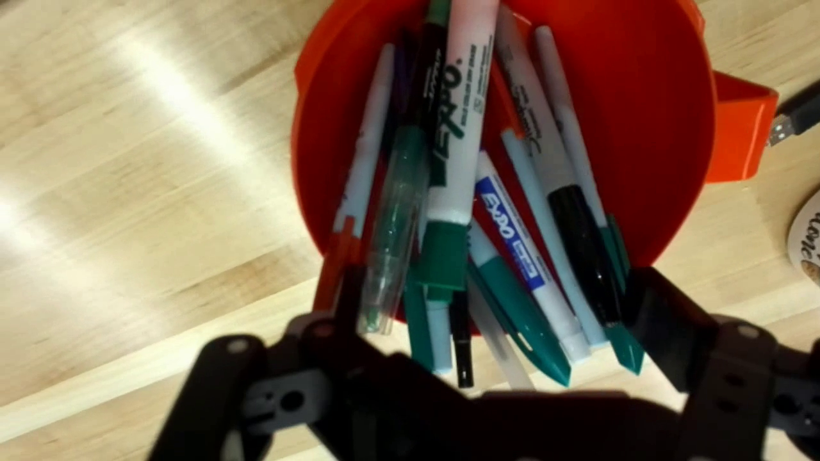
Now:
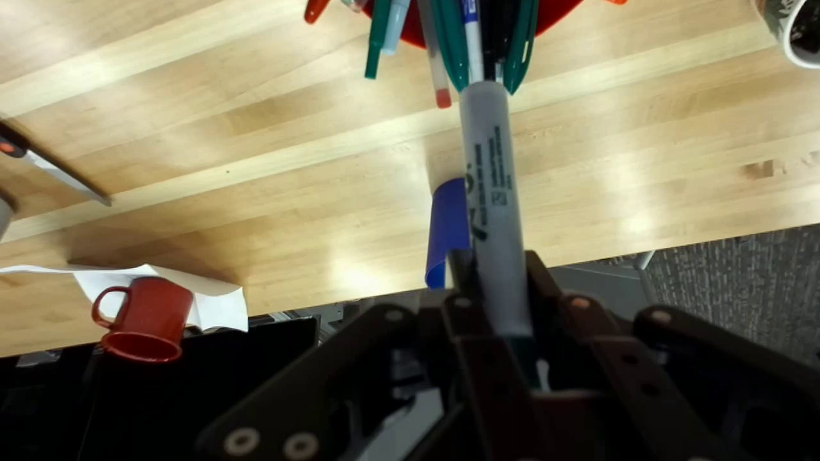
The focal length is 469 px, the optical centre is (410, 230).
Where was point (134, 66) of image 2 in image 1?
[103, 396]
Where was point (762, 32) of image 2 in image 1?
[814, 289]
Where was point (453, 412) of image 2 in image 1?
on the gripper
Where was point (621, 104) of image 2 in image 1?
hidden
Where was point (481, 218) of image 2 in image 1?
moved
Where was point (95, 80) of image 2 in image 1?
[59, 415]
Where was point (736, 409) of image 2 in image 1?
on the gripper
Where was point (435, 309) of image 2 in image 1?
on the gripper
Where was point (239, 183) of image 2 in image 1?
out of view
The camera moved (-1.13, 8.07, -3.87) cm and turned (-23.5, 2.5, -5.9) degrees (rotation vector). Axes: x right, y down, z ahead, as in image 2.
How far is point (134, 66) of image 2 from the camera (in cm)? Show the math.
Same point in image 1: (103, 396)
Lens distortion: small
With the camera's turn undone = (103, 396) rotated by (23.5, -2.5, 5.9) degrees = (82, 167)
Disparity in y = 167 − 66 = 101 px
Pixels from centre = 167 − 230 = -63 px
Depth = (focal length × move down − pixels from centre × move ahead) / disparity = (469 × 8.07 − (-63) × (-3.87)) / 101 = (3784.83 − 243.81) / 101 = 3541.02 / 101 = 35.1 cm
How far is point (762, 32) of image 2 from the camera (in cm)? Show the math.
Same point in image 1: (814, 289)
Lens distortion: small
With the camera's turn undone = (814, 289) rotated by (23.5, -2.5, 5.9) degrees = (787, 135)
Disparity in y = 135 − 32 = 103 px
Pixels from centre = 135 − 230 = -95 px
Depth = (focal length × move down − pixels from centre × move ahead) / disparity = (469 × 8.07 − (-95) × (-3.87)) / 103 = (3784.83 − 367.65) / 103 = 3417.18 / 103 = 33.2 cm
